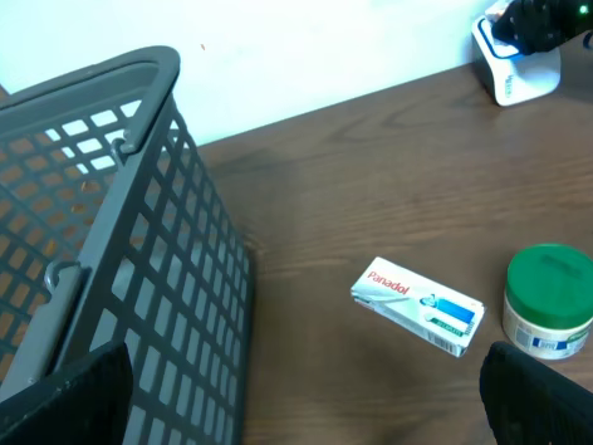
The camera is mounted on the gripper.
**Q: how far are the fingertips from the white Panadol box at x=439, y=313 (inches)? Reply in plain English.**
12.2 in in a straight line.

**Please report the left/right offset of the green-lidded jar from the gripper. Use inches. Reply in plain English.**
7.4 in to the right, more or less.

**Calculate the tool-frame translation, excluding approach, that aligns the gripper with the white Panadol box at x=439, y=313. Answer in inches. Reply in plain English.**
Move the gripper 4.8 in to the right and 6.8 in down.

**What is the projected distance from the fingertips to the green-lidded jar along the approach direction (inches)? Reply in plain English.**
I'd say 7.2 in.

